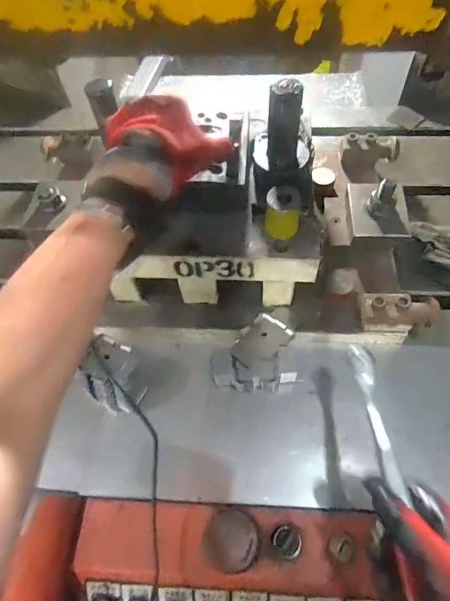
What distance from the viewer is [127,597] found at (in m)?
0.48

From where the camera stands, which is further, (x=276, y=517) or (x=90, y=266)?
(x=276, y=517)

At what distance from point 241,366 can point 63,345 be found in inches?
10.36

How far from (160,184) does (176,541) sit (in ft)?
1.26

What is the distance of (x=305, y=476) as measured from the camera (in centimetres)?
49.8

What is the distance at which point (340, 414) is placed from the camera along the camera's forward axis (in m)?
0.53

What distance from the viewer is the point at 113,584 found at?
475mm

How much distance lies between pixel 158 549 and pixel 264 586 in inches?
4.70

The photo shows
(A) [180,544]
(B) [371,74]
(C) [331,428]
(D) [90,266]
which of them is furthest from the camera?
(B) [371,74]

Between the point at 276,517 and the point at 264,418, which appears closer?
the point at 276,517

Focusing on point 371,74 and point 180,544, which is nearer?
point 180,544

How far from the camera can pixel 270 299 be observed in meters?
0.58

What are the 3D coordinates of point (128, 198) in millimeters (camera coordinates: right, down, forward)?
(-84, -89, 360)

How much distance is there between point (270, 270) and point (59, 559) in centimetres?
39.7

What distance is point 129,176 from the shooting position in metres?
0.35

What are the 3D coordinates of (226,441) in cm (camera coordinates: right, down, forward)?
(0.2, 17.1, 52.0)

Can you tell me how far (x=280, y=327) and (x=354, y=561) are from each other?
0.876ft

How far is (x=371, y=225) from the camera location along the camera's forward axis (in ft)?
1.91

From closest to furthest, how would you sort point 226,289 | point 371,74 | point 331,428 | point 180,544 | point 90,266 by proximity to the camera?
1. point 90,266
2. point 180,544
3. point 331,428
4. point 226,289
5. point 371,74

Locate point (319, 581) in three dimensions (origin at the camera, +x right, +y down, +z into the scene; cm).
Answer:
(10.1, 30.0, 46.4)

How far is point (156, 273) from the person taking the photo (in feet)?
1.71

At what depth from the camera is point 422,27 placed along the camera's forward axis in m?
0.15
